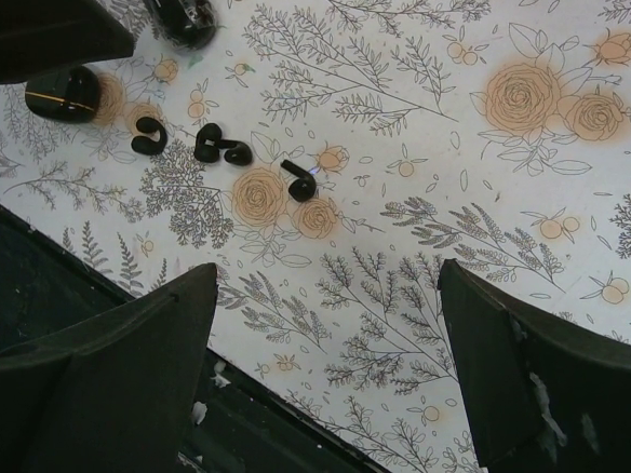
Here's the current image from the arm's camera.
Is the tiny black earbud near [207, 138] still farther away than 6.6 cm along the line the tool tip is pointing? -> yep
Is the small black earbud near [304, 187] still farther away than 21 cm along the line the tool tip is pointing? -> nope
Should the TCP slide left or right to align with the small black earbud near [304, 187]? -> left
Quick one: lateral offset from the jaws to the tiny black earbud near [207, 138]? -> left: 8.2 cm
